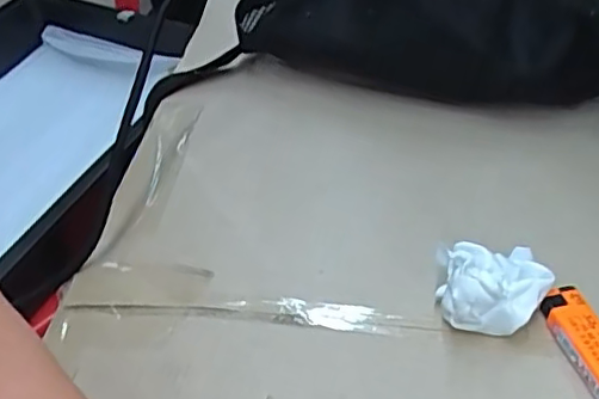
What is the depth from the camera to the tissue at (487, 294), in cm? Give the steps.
Edges: (437, 287), (552, 287)
True span across the line of sight ≈ 5.8 cm
Span in pixels = 552 − 437 = 115 px
Focal length ≈ 710 px
Depth = focal length × true span ÷ span in pixels = 710 × 5.8 ÷ 115 = 35.8 cm
